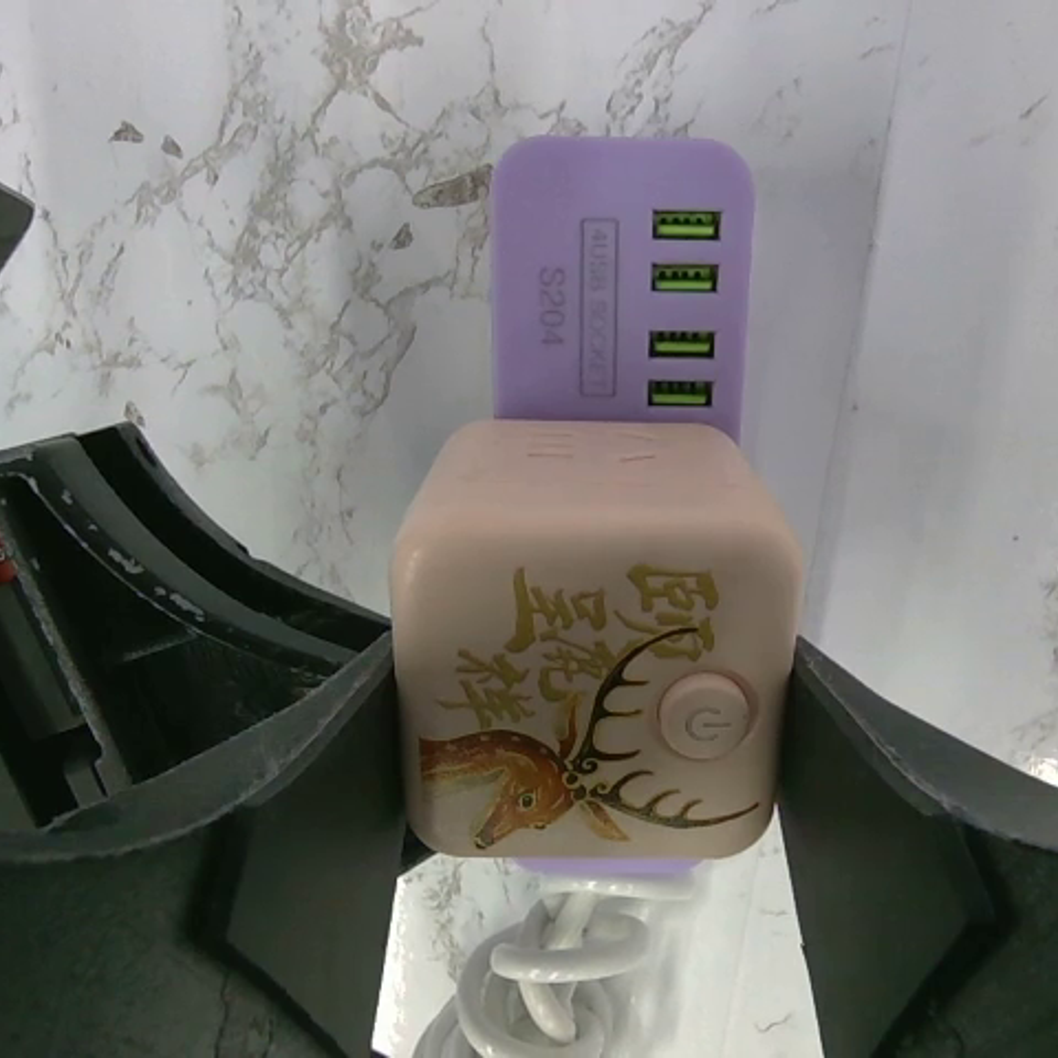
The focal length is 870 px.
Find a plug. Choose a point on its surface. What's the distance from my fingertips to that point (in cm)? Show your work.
Where the fingertips would meet: at (593, 651), depth ≈ 14.9 cm
Plug: at (596, 578), depth ≈ 11.4 cm
Ahead = object depth - fingertip depth = 11.4 - 14.9 = -3.5 cm
Right of the fingertips ≈ 0.1 cm
Down from the fingertips ≈ -1.4 cm
Straight-line distance = √(ahead² + right² + down²) = √((-3.5)² + 0.1² + (-1.4)²) = 3.8 cm
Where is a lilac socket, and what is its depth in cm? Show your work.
Location: (576, 307)
Edges: (491, 277), (749, 291)
Size in pixels = √((749 - 491)² + (291 - 277)²) = 258 px
Real size ≈ 5.0 cm
Distance from the camera = focal length · real size / size in pixels = 870 · 5.0 / 258 = 16.9 cm
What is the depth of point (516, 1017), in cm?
24.0
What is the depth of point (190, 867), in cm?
6.5
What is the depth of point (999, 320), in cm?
19.2
